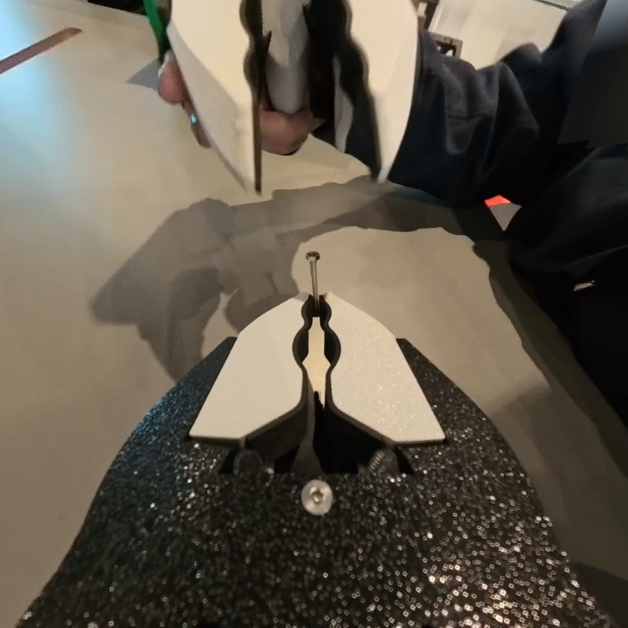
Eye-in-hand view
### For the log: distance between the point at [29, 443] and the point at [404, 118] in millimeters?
211

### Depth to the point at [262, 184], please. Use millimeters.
274

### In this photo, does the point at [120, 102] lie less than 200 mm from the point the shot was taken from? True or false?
false

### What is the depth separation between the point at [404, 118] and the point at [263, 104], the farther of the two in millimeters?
61

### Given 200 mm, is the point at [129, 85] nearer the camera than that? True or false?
false

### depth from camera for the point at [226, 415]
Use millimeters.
69

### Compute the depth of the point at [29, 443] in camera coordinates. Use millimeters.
125

